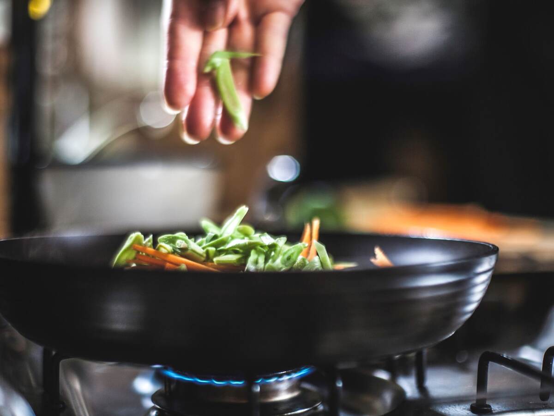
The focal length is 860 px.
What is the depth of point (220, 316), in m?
0.386
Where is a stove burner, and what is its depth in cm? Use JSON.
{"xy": [237, 382], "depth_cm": 46.5}
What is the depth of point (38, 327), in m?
0.417
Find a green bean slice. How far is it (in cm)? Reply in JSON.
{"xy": [127, 250], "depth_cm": 49.2}
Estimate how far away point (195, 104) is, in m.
0.530
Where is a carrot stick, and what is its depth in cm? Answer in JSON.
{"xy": [172, 258], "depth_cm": 47.9}
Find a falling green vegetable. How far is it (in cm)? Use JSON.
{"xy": [228, 83], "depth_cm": 52.7}
